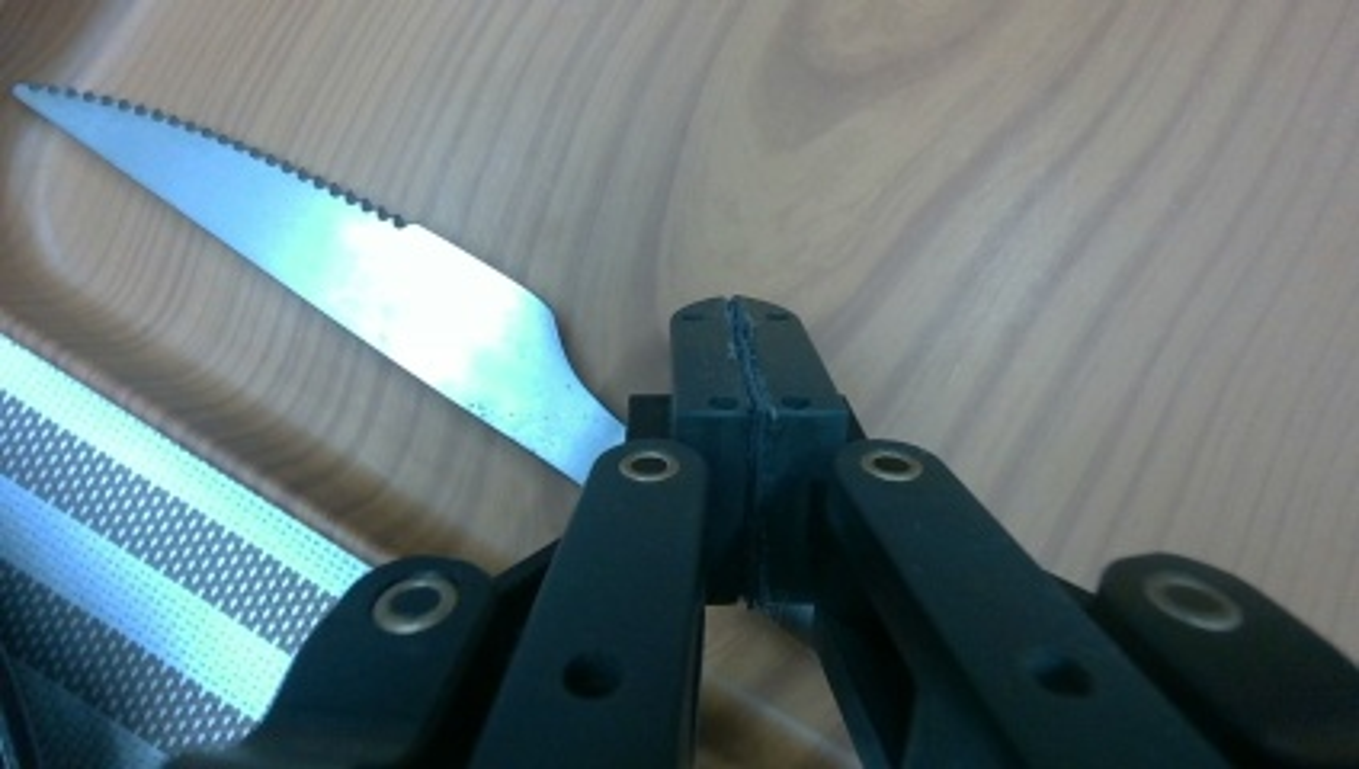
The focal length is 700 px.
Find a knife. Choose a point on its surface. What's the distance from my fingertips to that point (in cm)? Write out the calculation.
Where the fingertips would meet: at (741, 397), depth ≈ 11.2 cm
Knife: at (440, 312), depth ≈ 11.3 cm
Forward = object depth - fingertip depth = 11.3 - 11.2 = 0.1 cm
Right of the fingertips ≈ -4.9 cm
Down from the fingertips ≈ -1.4 cm
Distance = sqrt(forward^2 + right^2 + down^2) = sqrt(0.1^2 + (-4.9)^2 + (-1.4)^2) = 5.1 cm
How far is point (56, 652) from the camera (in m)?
0.109
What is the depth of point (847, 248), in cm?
11.4
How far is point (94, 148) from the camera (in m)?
0.117
